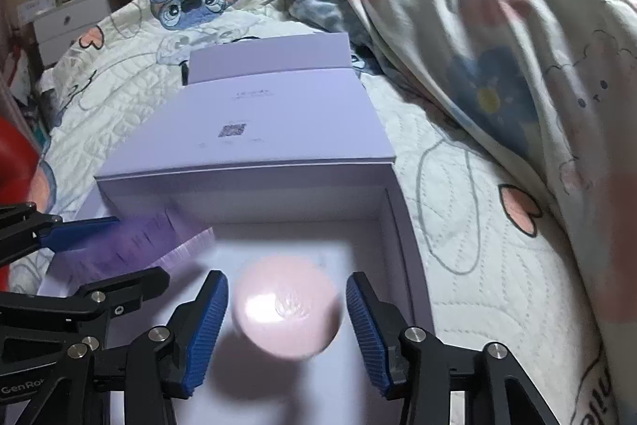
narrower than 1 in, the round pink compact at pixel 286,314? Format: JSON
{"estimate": false}

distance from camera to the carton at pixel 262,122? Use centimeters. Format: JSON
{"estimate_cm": 22}

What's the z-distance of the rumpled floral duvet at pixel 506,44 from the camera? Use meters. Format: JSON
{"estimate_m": 0.20}

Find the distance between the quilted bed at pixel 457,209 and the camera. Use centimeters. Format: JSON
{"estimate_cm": 20}

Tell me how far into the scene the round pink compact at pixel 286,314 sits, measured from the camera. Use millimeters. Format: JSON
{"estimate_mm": 103}

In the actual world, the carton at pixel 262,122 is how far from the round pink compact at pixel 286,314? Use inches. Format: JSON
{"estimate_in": 6}

